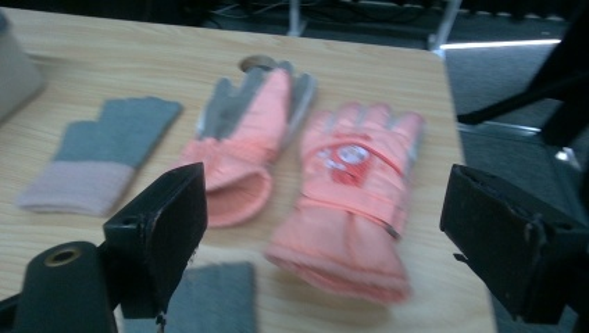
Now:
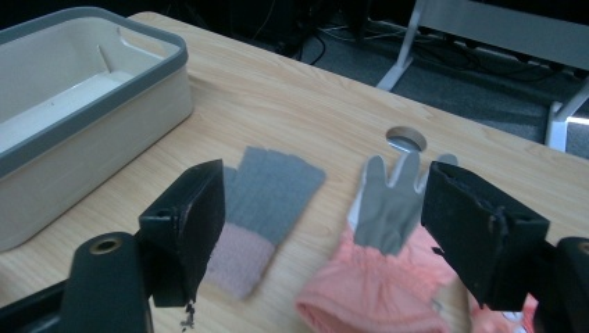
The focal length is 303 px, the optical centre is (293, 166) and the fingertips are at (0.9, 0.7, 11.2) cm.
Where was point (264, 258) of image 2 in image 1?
[124, 179]
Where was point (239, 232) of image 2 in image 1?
[97, 165]
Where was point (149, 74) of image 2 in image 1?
out of view
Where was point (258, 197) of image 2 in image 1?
[115, 135]
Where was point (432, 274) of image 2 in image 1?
[257, 142]
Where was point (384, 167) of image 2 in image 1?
[230, 85]
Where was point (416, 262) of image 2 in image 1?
[245, 138]
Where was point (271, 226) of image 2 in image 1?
[129, 154]
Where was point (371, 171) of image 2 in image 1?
[219, 90]
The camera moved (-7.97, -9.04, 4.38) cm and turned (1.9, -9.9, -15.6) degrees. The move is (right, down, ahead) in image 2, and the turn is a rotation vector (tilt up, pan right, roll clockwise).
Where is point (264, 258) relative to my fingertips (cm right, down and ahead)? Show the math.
In image 1: (124, 179)
Lens distortion: small
With the camera's turn undone = (124, 179) rotated by (-1.9, 9.9, 15.6) degrees = (188, 152)
Shift in y = 152 − 258 = -106 px
Pixels from centre = 152 − 166 = -14 px
Depth = (focal length × move down − pixels from centre × move ahead) / shift = (303 × (-9.04) − (-14) × 4.38) / (-106) = (-2739.12 − (-61.32)) / (-106) = -2677.8 / (-106) = 25.3 cm
Right of the camera = (x − centre x) × depth / focal length = (264 − 293) × 25.3 / 303 = -2.4 cm
Down from the camera = (y − centre y) × depth / focal length = (258 − 166) × 25.3 / 303 = 7.7 cm
From the fingertips = (right, down, depth) − fingertips = (-2.4, 7.7, 25.3) − (0.9, 0.7, 11.2) = (-3.3, 7.0, 14.1) cm
Between the fingers? no
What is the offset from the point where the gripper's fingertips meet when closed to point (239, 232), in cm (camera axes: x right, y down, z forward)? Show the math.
In image 1: (97, 165)
Lens distortion: small
With the camera's turn undone = (97, 165) rotated by (-1.9, 9.9, 15.6) degrees = (169, 133)
Shift in y = 133 − 232 = -99 px
Pixels from centre = 133 − 166 = -33 px
Depth = (focal length × move down − pixels from centre × move ahead) / shift = (303 × (-9.04) − (-33) × 4.38) / (-99) = (-2739.12 − (-144.54)) / (-99) = -2594.58 / (-99) = 26.2 cm
Right of the camera = (x − centre x) × depth / focal length = (239 − 293) × 26.2 / 303 = -4.7 cm
Down from the camera = (y − centre y) × depth / focal length = (232 − 166) × 26.2 / 303 = 5.7 cm
From the fingertips = (right, down, depth) − fingertips = (-4.7, 5.7, 26.2) − (0.9, 0.7, 11.2) = (-5.6, 5.0, 15.0) cm
Between the fingers? no
